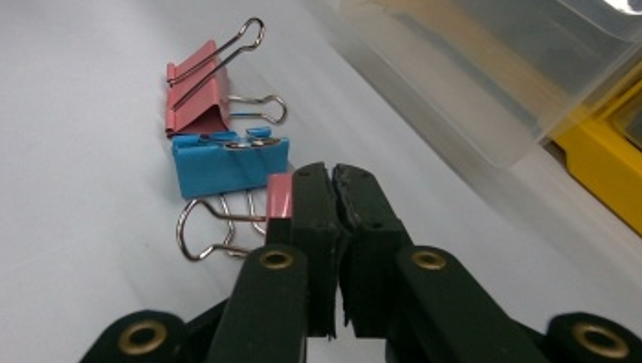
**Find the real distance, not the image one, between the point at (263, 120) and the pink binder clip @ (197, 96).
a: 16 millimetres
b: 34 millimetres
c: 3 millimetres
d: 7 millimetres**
b

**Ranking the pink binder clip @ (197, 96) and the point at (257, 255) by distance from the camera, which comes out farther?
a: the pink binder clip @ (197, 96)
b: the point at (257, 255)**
a

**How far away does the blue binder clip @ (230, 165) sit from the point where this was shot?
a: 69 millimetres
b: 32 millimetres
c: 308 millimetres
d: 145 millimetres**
d

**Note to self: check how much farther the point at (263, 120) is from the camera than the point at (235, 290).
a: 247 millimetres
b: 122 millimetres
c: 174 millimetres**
b

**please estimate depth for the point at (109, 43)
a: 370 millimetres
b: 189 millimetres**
b

